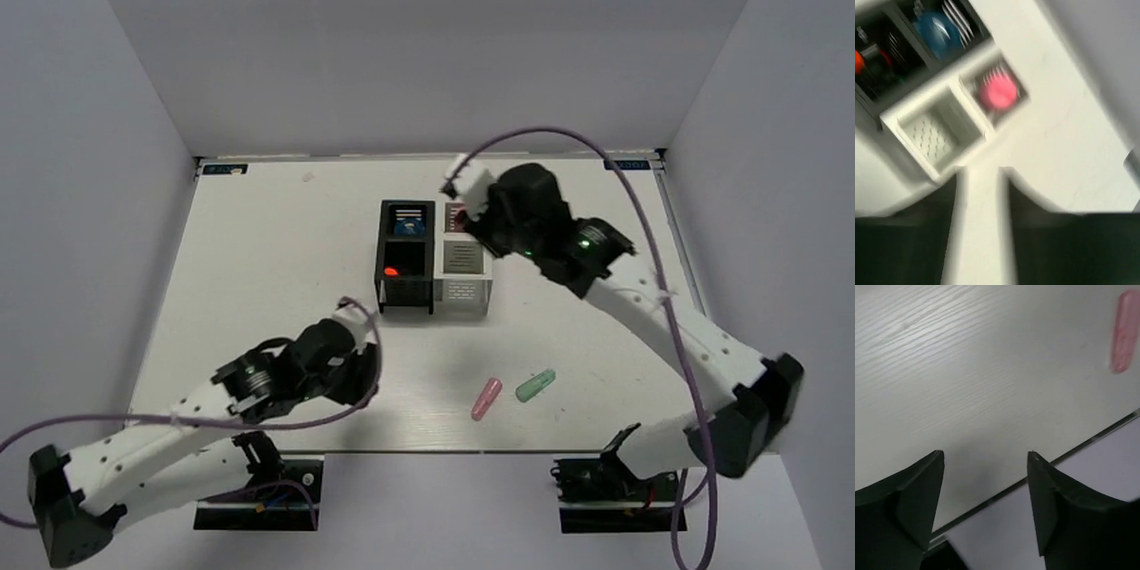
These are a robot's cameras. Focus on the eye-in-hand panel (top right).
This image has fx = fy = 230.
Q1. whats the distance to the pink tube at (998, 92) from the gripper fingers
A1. 15.7 centimeters

